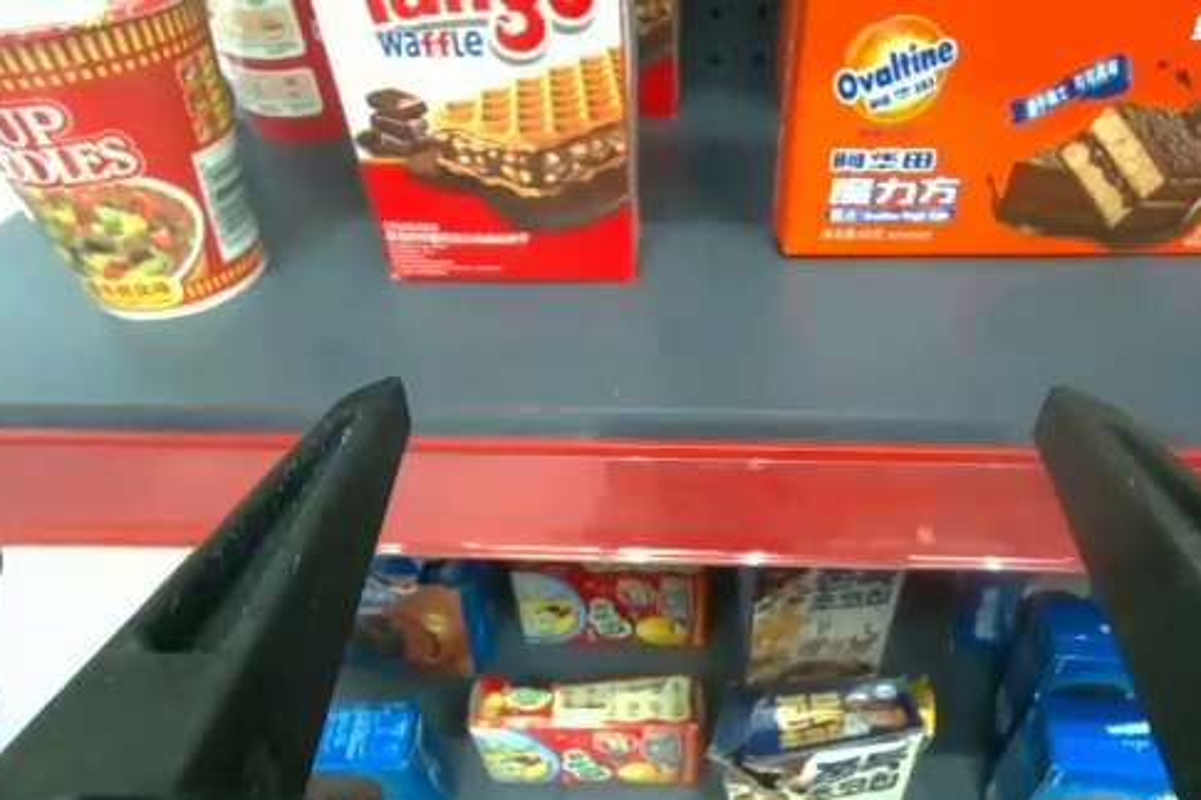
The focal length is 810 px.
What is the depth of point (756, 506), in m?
0.253
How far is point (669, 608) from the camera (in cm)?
65.4
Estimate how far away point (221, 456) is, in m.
0.255
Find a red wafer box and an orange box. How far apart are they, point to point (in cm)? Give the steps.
Red wafer box: pixel (486, 82), depth ≈ 25.6 cm
Orange box: pixel (1009, 127), depth ≈ 28.5 cm
Gap in the image plane ≈ 17.9 cm
Depth gap = 28.5 − 25.6 = 2.9 cm
Total distance = √(gap in the image plane² + depth gap²) = √(17.9² + 2.9²) = 18.1 cm
